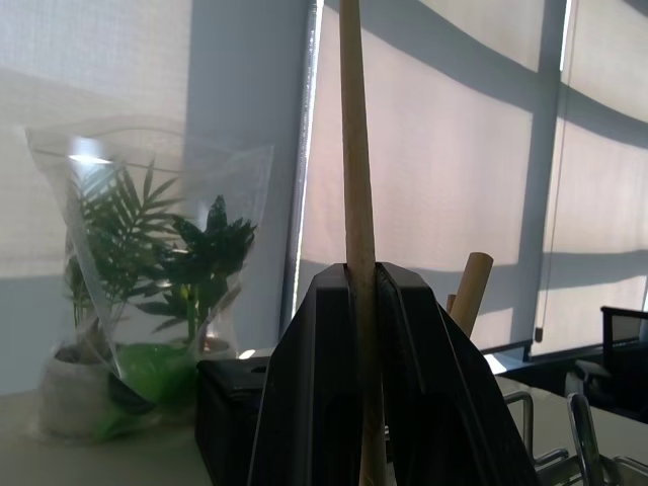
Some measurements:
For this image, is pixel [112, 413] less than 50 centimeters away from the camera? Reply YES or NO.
YES

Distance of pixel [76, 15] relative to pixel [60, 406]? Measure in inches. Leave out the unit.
26.5

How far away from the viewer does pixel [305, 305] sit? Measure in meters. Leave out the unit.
0.075

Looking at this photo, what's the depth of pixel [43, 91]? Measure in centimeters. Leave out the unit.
68.4

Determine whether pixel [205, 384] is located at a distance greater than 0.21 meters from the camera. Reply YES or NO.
YES

